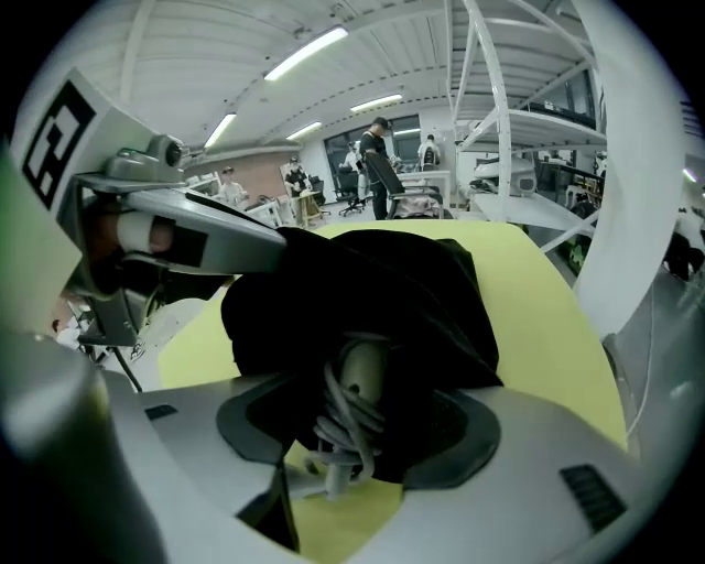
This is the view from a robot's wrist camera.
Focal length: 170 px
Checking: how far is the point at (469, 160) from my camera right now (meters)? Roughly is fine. 3.2 metres
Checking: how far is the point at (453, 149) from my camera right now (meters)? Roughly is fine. 3.4 metres
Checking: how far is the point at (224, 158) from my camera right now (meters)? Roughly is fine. 3.3 metres
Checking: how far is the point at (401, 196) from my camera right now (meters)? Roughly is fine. 1.0 metres
